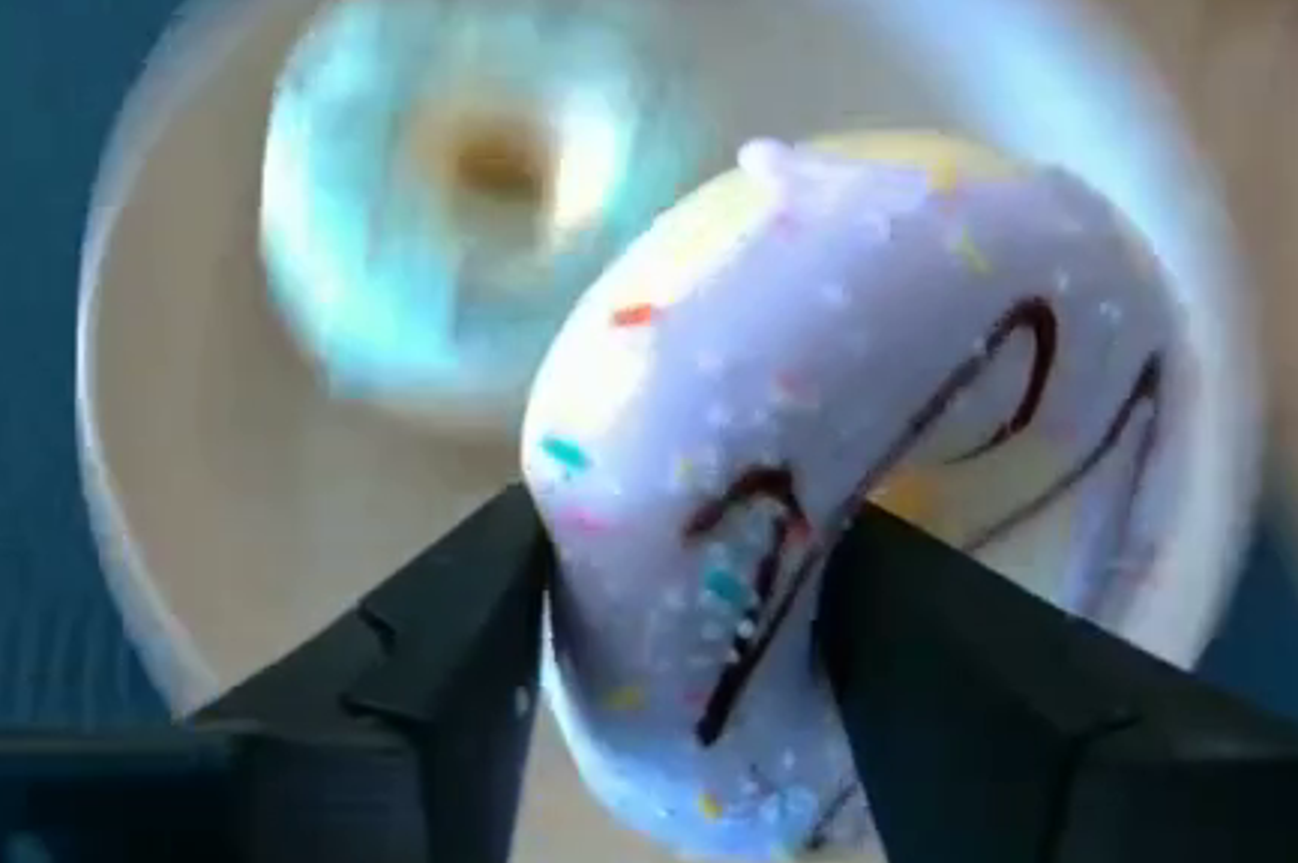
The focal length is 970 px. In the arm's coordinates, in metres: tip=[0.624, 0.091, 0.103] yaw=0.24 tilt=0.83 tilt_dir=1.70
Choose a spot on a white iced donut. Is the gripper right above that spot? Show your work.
White iced donut: at (843, 424)
Going straight down, the gripper lands at: (700, 539)
Offset right in the picture ≈ 0.008 m
Offset up in the picture ≈ 0.001 m
Picture right, in the arm's axes = (cos(yaw), sin(yaw)) = (cos(0.24), sin(0.24)) = (0.971, 0.238)
Picture up, in the arm's axes = (-sin(yaw), cos(yaw)) = (-0.238, 0.971)
Move = offset right × picture right + offset up × picture up = 0.008 × (0.971, 0.238) + 0.001 × (-0.238, 0.971) = (0.008, 0.003) m
New position = tip + move = (0.624, 0.091) + (0.008, 0.003) = (0.632, 0.094) m
Length of the move = √(0.008² + 0.003²) = 0.009 m
Lined up (within 0.02 m)? 0.009 < 0.02, so yes
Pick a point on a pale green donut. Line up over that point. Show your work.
Pale green donut: at (430, 199)
Going straight down, the gripper lands at: (700, 539)
Offset right in the picture ≈ -0.037 m
Offset up in the picture ≈ 0.065 m
Picture right, in the arm's axes = (cos(yaw), sin(yaw)) = (cos(0.24), sin(0.24)) = (0.971, 0.238)
Picture up, in the arm's axes = (-sin(yaw), cos(yaw)) = (-0.238, 0.971)
Move = offset right × picture right + offset up × picture up = -0.037 × (0.971, 0.238) + 0.065 × (-0.238, 0.971) = (-0.051, 0.054) m
New position = tip + move = (0.624, 0.091) + (-0.051, 0.054) = (0.573, 0.145) m
Length of the move = √((-0.051)² + 0.054²) = 0.074 m
Lined up already (within 0.02 m)? 0.074 ≥ 0.02, so no
